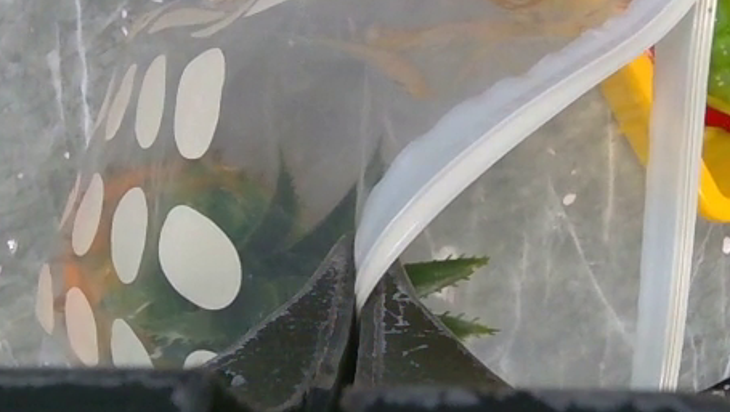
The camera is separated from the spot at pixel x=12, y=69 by 34 cm.
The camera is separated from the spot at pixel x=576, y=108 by 39 cm.
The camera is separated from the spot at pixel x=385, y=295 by 11 cm.
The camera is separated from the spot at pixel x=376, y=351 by 9 cm.
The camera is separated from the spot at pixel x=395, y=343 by 9 cm.
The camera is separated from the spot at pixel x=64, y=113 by 34 cm.
